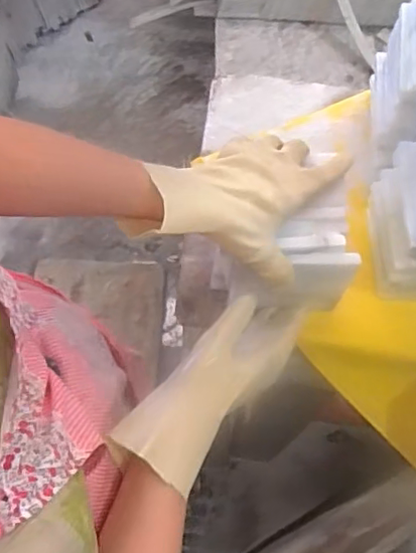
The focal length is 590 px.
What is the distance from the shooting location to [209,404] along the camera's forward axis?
1.466 feet

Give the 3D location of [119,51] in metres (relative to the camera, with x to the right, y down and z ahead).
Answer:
(-0.263, -0.669, 1.698)

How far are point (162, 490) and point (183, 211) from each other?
193 millimetres

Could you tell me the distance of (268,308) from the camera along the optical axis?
55.5cm

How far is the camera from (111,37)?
1.722 m

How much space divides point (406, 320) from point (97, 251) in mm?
1024

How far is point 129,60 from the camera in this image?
169.2 cm

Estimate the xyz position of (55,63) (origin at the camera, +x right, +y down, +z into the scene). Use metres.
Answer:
(-0.453, -0.636, 1.701)

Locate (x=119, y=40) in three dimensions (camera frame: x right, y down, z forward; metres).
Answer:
(-0.266, -0.710, 1.716)

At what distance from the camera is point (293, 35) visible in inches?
55.37

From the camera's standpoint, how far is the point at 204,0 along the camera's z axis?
4.640 ft

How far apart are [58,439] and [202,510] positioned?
3.314 ft

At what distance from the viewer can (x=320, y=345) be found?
57.2 centimetres

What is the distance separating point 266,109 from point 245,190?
0.836ft

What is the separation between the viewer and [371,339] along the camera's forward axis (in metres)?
0.576

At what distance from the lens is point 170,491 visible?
42.0 cm

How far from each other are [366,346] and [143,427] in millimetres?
246

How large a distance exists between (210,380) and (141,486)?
0.088 metres
